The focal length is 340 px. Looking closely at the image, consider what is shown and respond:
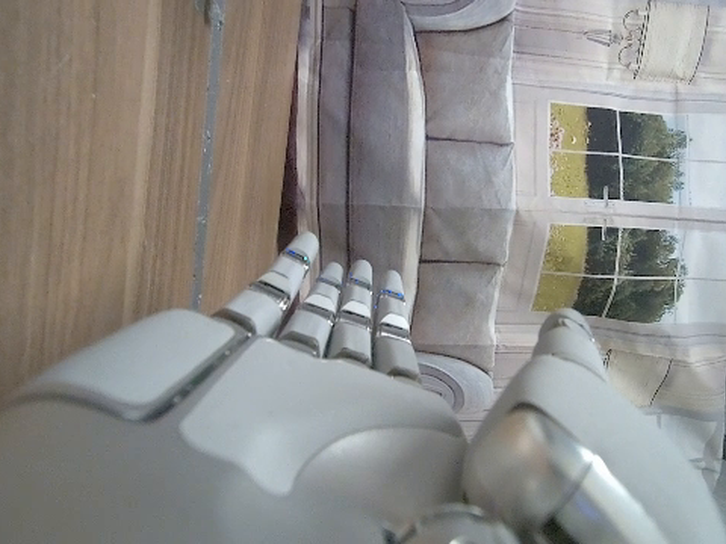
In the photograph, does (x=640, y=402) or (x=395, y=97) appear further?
(x=640, y=402)

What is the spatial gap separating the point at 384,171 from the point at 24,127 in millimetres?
421

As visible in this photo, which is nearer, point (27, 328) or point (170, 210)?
point (27, 328)

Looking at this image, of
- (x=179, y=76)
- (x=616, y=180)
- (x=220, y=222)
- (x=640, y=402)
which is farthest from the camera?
(x=640, y=402)

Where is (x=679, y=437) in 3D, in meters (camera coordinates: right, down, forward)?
(0.638, 0.309, 0.581)

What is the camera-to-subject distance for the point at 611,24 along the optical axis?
0.521 metres

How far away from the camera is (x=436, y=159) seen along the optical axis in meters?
0.524

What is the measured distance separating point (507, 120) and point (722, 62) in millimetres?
406

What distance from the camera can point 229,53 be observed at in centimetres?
32.2

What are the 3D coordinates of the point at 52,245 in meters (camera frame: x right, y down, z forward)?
(-0.137, -0.010, 0.174)

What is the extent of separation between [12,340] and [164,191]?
120mm

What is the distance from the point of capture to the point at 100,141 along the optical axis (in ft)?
0.637

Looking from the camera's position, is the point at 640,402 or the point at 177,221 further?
the point at 640,402

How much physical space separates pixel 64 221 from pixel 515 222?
1.688ft

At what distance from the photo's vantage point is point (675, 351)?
531mm

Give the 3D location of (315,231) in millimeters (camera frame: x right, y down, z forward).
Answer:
(-72, -59, 560)

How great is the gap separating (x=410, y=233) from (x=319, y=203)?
0.491 feet

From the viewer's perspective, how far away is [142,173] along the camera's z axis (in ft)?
0.751

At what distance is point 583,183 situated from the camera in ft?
1.684

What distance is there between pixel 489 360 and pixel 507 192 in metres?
0.271

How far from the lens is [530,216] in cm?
51.3

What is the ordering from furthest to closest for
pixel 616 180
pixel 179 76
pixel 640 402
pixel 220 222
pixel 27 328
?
pixel 640 402
pixel 616 180
pixel 220 222
pixel 179 76
pixel 27 328

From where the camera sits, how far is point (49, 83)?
165 millimetres
